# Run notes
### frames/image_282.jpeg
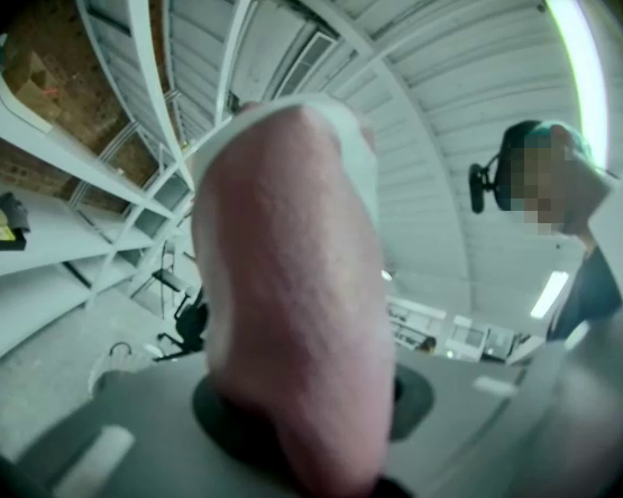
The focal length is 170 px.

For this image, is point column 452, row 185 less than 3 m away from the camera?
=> Yes.
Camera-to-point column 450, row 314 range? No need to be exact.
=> 3.2 m.
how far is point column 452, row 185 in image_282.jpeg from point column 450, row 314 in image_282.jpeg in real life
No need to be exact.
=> 3.4 m.
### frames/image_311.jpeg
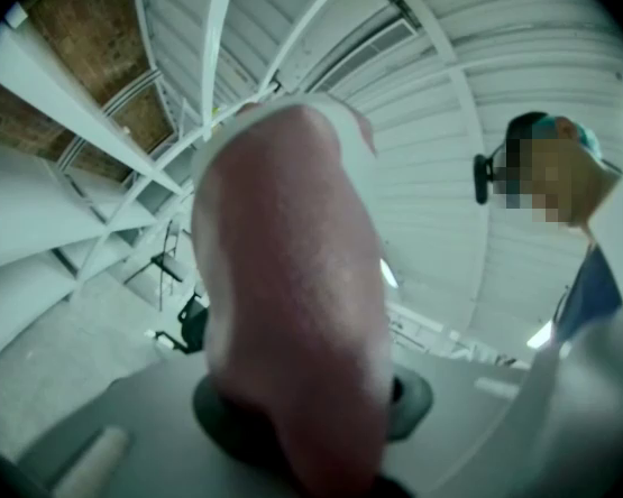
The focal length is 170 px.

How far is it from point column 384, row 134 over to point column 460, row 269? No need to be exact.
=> 2.2 m.
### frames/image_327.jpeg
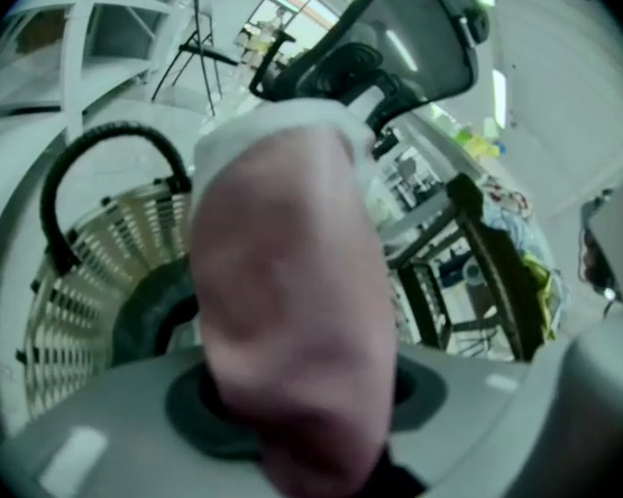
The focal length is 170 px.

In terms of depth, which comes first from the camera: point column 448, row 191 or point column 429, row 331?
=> Point column 448, row 191.
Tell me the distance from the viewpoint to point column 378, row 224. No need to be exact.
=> 1.3 m.
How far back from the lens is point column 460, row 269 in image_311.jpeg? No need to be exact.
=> 2.1 m.
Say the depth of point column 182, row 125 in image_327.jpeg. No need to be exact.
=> 0.7 m.
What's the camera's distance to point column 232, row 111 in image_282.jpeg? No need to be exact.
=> 1.8 m.
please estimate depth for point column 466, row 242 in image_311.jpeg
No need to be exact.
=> 1.7 m.
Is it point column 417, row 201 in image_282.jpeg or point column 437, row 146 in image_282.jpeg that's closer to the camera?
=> Point column 437, row 146 in image_282.jpeg.
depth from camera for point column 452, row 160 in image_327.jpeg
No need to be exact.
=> 0.5 m.
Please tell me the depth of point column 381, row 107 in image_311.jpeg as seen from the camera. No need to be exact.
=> 1.3 m.
